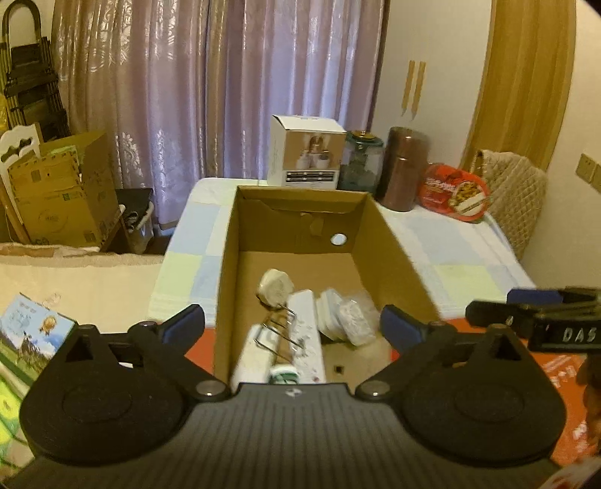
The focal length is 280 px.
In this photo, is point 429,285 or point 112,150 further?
point 112,150

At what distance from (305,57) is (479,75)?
0.901 metres

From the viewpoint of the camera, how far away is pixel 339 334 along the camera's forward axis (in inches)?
13.08

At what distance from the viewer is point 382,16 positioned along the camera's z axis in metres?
1.057

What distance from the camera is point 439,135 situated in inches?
33.17

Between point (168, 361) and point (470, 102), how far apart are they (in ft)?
3.069

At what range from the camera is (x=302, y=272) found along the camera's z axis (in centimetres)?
47.2

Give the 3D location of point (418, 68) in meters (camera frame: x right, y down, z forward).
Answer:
(0.494, -0.680, 0.887)

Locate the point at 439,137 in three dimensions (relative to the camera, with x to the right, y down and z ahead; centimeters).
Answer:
(50.7, -35.4, 84.2)

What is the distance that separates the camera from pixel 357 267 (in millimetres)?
490

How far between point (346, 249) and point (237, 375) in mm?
309

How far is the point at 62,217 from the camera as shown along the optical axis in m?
0.796

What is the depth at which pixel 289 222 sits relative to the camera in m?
0.465

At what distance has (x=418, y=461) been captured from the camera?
0.118 ft

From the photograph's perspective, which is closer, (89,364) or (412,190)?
(89,364)

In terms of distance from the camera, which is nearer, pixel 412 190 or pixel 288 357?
pixel 288 357

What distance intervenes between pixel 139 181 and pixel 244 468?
1813 millimetres
